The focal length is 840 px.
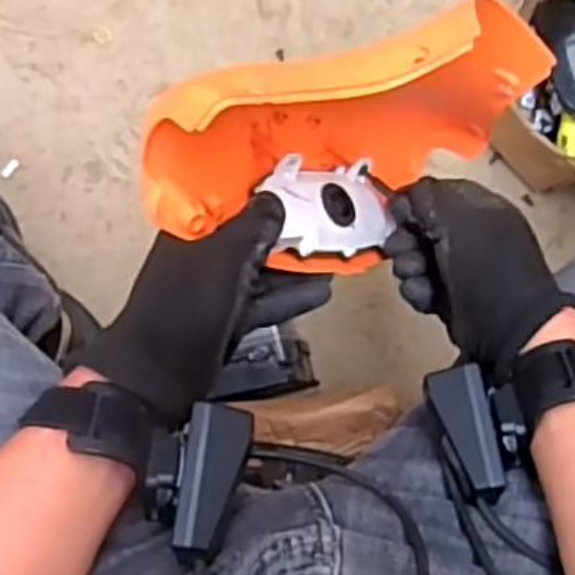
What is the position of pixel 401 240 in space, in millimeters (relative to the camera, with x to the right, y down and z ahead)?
(73, -30, 540)

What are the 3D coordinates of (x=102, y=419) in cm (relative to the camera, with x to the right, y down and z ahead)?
(-8.0, 5.7, 35.6)

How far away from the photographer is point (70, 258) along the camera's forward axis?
2.681 ft

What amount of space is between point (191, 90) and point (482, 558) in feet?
0.857

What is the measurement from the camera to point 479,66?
1.655 ft

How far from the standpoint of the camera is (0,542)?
321 millimetres

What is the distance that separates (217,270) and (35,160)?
487mm

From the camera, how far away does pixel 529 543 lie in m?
0.421

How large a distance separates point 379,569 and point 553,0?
0.647 m

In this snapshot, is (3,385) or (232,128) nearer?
(3,385)

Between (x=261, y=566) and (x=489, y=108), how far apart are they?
1.074 ft

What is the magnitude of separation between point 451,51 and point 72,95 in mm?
514

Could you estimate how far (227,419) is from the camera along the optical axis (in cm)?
39.4

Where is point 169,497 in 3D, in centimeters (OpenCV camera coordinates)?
(-5.3, 9.4, 37.1)

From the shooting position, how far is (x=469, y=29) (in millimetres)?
404

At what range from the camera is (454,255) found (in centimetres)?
46.9

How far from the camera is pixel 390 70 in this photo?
41.5 centimetres

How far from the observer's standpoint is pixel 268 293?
0.477 m

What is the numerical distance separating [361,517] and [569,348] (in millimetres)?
135
